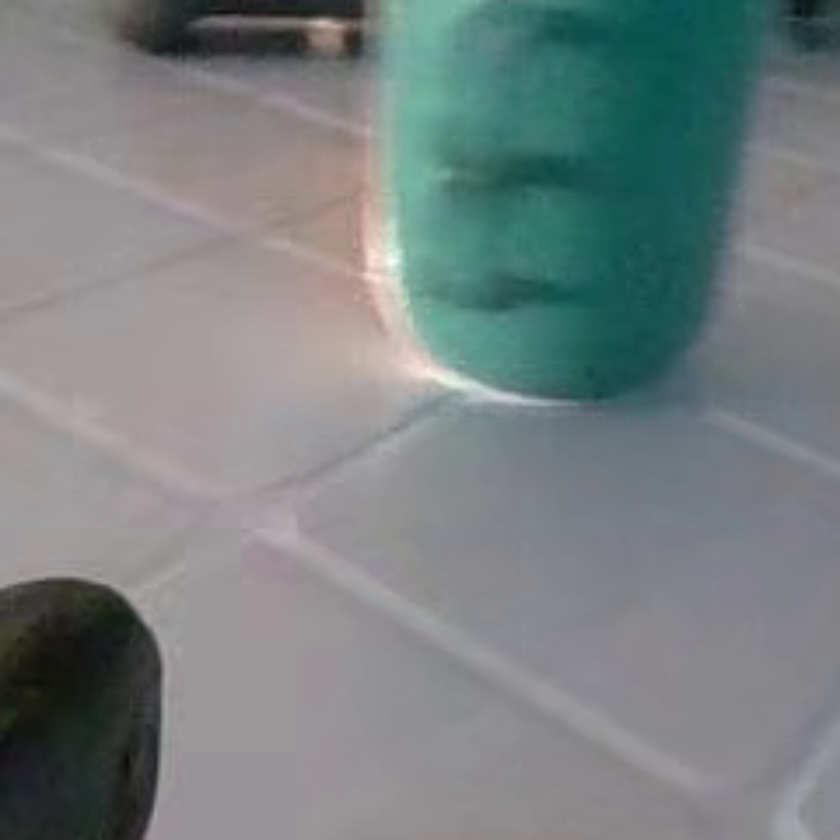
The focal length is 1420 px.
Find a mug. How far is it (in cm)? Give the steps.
Position in the image: (547, 148)
Endpoints: (377, 119), (739, 179)
Span in the image = sqrt((739 - 377)**2 + (179 - 119)**2) = 367 px
True span ~ 7.2 cm
Distance = focal length * true span / span in the image = 1420 * 7.2 / 367 = 27.9 cm
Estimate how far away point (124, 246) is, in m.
0.37
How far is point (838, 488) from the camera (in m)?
0.28
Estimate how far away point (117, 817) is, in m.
0.09
